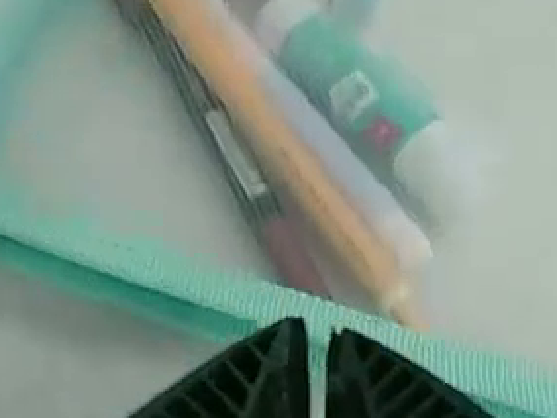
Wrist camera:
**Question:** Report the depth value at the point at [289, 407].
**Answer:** 12.7 centimeters

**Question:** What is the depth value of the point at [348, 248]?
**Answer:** 23.4 centimeters

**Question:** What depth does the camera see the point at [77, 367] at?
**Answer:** 22.9 centimeters

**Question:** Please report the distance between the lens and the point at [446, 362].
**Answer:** 21.1 centimeters

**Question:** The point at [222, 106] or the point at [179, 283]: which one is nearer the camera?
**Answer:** The point at [179, 283]

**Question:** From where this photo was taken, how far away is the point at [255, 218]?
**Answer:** 24.5 centimeters

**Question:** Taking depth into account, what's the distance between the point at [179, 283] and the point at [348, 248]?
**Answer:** 4.6 centimeters

